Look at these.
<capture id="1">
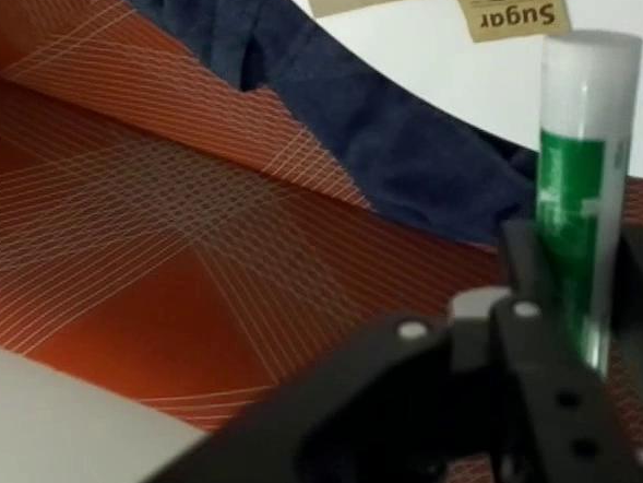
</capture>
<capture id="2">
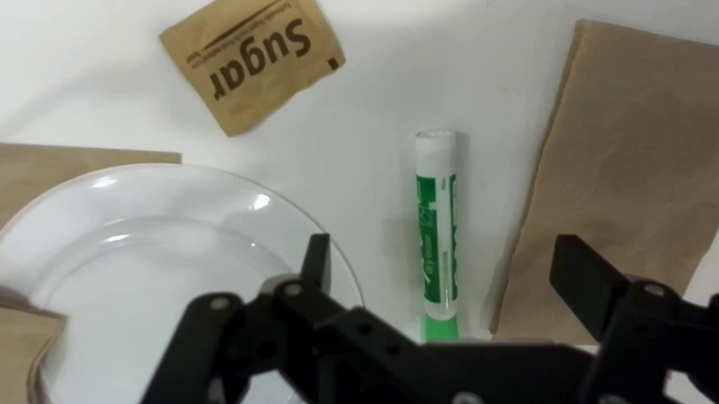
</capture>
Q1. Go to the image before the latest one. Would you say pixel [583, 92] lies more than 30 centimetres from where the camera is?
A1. No

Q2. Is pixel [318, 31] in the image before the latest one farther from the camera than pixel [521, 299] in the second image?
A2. Yes

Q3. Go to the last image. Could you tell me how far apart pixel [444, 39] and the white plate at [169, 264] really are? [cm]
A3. 16.5 centimetres

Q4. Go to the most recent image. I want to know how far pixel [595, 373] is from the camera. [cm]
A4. 7.5 centimetres

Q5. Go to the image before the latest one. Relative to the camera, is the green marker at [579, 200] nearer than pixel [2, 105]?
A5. Yes

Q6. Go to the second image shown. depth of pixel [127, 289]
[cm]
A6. 20.1 centimetres

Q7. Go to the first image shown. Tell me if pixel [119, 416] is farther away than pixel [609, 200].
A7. Yes

